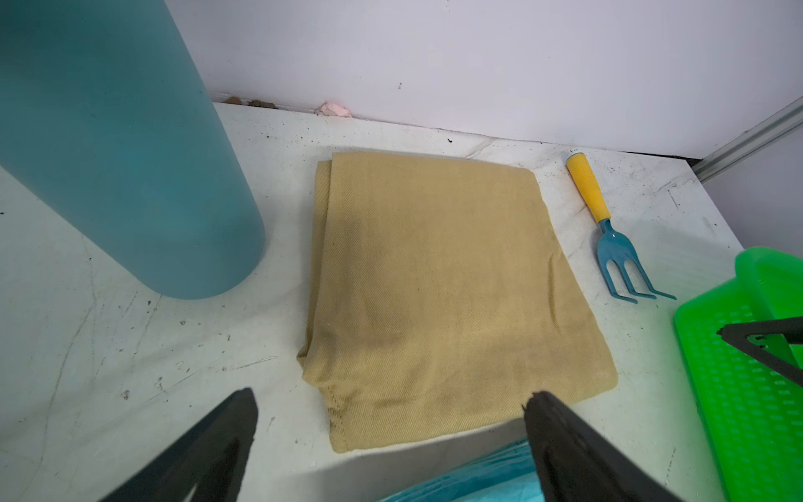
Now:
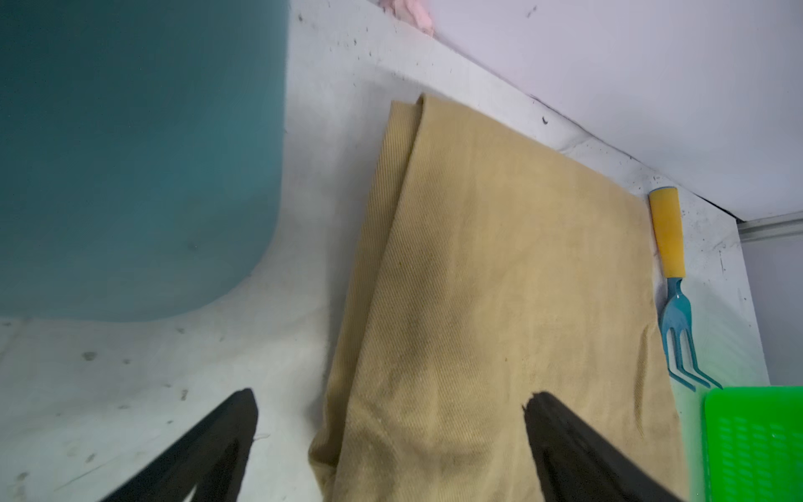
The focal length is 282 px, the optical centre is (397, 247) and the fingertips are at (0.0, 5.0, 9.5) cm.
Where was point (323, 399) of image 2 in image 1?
[304, 332]
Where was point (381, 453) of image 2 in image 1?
[330, 339]
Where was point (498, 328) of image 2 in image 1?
[408, 270]
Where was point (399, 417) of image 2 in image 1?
[342, 322]
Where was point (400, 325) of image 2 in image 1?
[338, 277]
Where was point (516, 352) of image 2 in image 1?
[428, 285]
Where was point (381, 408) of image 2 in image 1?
[331, 319]
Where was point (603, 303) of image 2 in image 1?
[506, 245]
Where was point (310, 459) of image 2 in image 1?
[297, 358]
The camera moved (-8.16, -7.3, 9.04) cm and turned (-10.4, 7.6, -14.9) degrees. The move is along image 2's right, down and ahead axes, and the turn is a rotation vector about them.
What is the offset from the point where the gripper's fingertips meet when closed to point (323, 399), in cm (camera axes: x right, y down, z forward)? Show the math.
Match in image 1: (304, 332)
Lens distortion: small
With the camera's turn undone = (304, 332) rotated by (10.4, -7.6, 14.9) degrees = (251, 250)
Parallax in y = 250 - 399 = -149 px
Pixels from centre = 250 - 247 = 3 px
Depth = (focal length × move down - pixels from centre × move ahead) / parallax = (282 × (-7.3) - 3 × 9.04) / (-149) = (-2058.6 - 27.12) / (-149) = -2085.72 / (-149) = 14.0 cm
Right of the camera ≈ -3.7 cm
Down from the camera ≈ 7.1 cm
Offset = (right, down, depth) - fingertips = (-3.7, 7.1, 14.0) - (0.0, 5.0, 9.5) = (-3.7, 2.1, 4.5) cm
Would closing now pinch that exact spot? no
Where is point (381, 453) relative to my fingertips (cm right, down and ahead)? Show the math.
Match in image 1: (330, 339)
Lens distortion: small
With the camera's turn undone = (330, 339) rotated by (10.4, -7.6, 14.9) degrees = (277, 263)
Parallax in y = 263 - 453 = -190 px
Pixels from centre = 263 - 247 = 16 px
Depth = (focal length × move down - pixels from centre × move ahead) / parallax = (282 × (-7.3) - 16 × 9.04) / (-190) = (-2058.6 - 144.64) / (-190) = -2203.24 / (-190) = 11.6 cm
Right of the camera ≈ -0.7 cm
Down from the camera ≈ 8.0 cm
Offset = (right, down, depth) - fingertips = (-0.7, 8.0, 11.6) - (0.0, 5.0, 9.5) = (-0.7, 3.0, 2.1) cm
Would closing now pinch that exact spot? no
